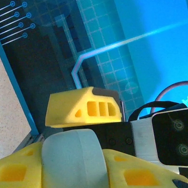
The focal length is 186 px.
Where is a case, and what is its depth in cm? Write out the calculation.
Pixel: (73, 170)
Endpoints: (42, 168), (106, 166)
Size in pixels = √((106 − 42)² + (168 − 166)²) = 64 px
True size ≈ 2.4 cm
Depth = focal length × true size ÷ size in pixels = 186 × 2.4 ÷ 64 = 7.0 cm
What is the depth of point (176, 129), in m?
0.145
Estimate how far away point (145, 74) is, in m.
0.607
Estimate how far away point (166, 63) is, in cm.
58.7
